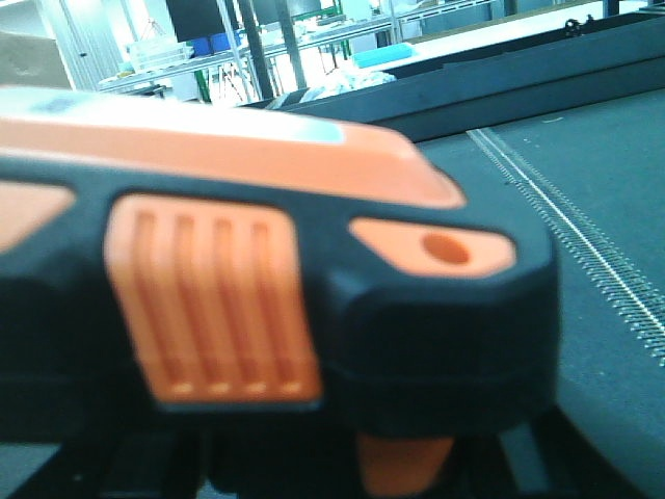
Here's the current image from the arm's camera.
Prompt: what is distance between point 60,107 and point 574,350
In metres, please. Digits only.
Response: 0.264

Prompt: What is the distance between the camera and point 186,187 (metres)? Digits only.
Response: 0.064

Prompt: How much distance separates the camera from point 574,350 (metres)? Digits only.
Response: 0.267

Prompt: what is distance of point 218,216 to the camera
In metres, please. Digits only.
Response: 0.062

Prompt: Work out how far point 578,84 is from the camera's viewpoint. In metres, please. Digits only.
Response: 0.643

